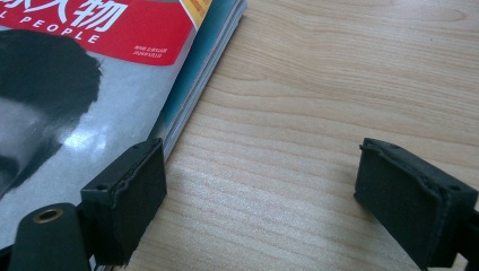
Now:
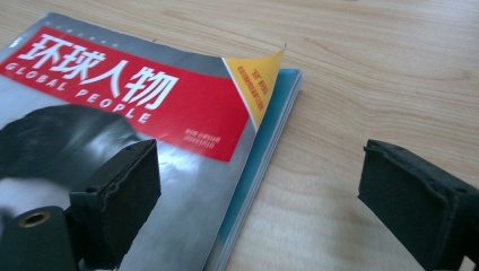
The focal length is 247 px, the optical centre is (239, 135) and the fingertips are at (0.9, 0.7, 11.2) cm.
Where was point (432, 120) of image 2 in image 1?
[360, 36]
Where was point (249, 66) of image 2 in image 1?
out of view
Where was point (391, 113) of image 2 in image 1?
[326, 32]
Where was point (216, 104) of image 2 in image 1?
[164, 25]
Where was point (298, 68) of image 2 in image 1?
out of view
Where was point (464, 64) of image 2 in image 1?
out of view
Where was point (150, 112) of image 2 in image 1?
[100, 34]
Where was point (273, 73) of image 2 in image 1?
out of view
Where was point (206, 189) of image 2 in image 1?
[152, 89]
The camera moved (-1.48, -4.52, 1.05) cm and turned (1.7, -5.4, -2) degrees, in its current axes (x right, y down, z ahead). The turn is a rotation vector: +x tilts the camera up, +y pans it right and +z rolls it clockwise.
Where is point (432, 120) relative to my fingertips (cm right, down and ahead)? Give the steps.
In image 1: (360, 36)
Lens distortion: small
Corrected for the turn = (360, 36) rotated by (-1.7, 5.4, 2) degrees = (392, 44)
Disparity in y = 44 - 120 = -76 px
Pixels from centre = 44 - 135 = -91 px
Depth = (focal length * move down - pixels from centre * move ahead) / disparity = (247 * (-4.52) - (-91) * 1.05) / (-76) = (-1116.44 - (-95.55)) / (-76) = -1020.89 / (-76) = 13.4 cm
Right of the camera = (x - centre x) * depth / focal length = (432 - 239) * 13.4 / 247 = 10.5 cm
Down from the camera = (y - centre y) * depth / focal length = (120 - 135) * 13.4 / 247 = -0.8 cm
From the fingertips = (right, down, depth) - fingertips = (10.5, -0.8, 13.4) - (0.9, 0.7, 11.2) = (9.6, -1.5, 2.2) cm
Between the fingers? no
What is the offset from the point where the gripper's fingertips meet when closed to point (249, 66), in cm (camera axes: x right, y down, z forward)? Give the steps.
In image 1: out of view, so can't triangulate
Estimated depth ≈ 13.9 cm
Right of the camera = (x - centre x) * depth / focal length = (249 - 239) * 13.9 / 247 = 0.6 cm
Down from the camera = (y - centre y) * depth / focal length = (66 - 135) * 13.9 / 247 = -3.9 cm
From the fingertips = (right, down, depth) - fingertips = (0.6, -3.9, 13.9) - (0.9, 0.7, 11.2) = (-0.3, -4.6, 2.7) cm
Between the fingers? no
